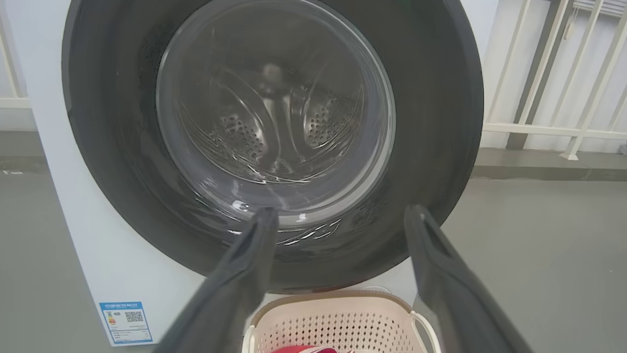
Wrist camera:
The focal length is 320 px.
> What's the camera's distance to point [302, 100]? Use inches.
19.5 inches
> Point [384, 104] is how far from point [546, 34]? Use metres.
1.654 metres
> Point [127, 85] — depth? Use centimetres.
41.5 centimetres
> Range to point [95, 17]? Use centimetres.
36.6 centimetres
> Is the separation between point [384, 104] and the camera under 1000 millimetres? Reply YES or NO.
YES
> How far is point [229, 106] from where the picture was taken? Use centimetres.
49.2 centimetres
